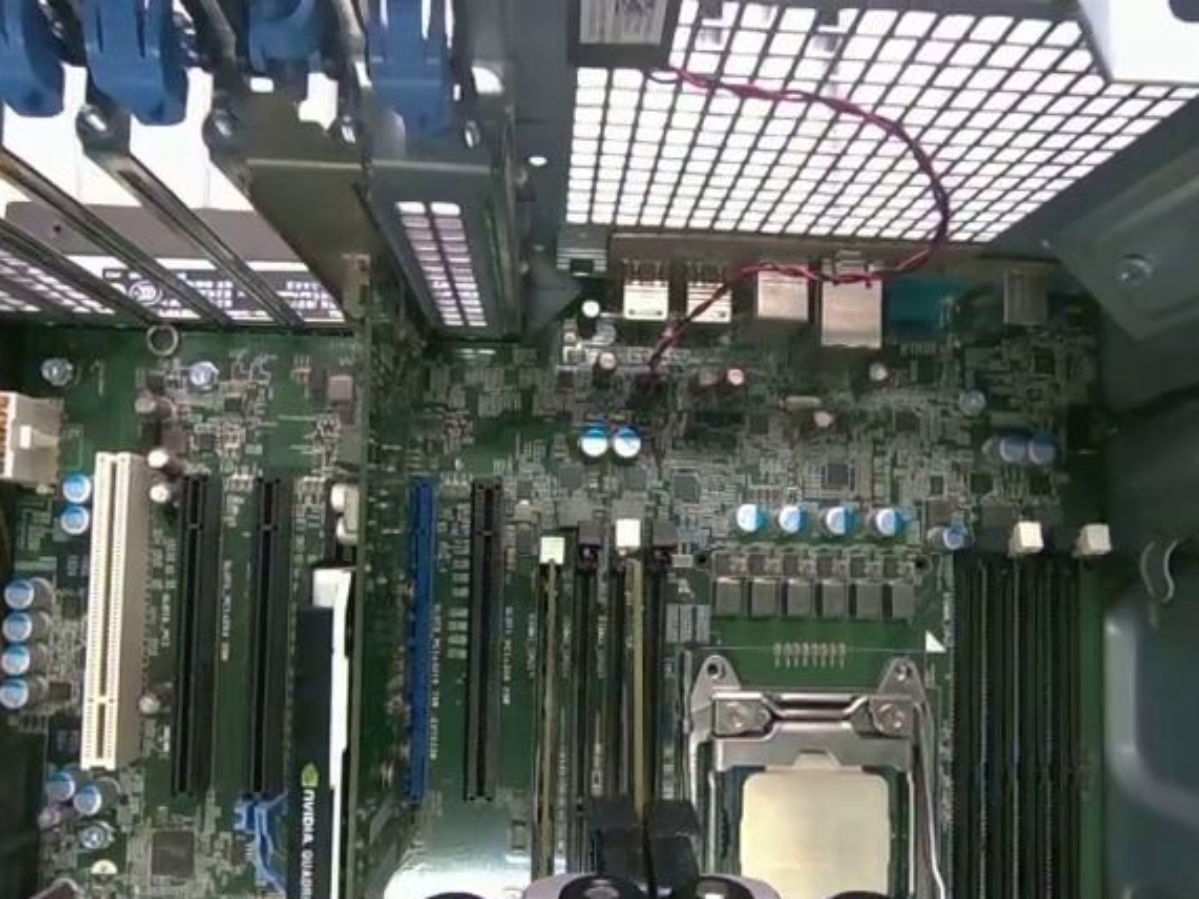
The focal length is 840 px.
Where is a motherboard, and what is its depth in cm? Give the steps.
Location: (452, 597)
Endpoints: (35, 663), (1096, 620)
Apparent size = sqrt((1096 - 35)**2 + (663 - 620)**2) = 1062 px
Physical size ~ 31.0 cm
Depth = focal length * physical size / apparent size = 840 * 31.0 / 1062 = 24.5 cm
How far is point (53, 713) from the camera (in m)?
0.232
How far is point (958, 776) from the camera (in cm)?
24.4
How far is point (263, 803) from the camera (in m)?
0.226
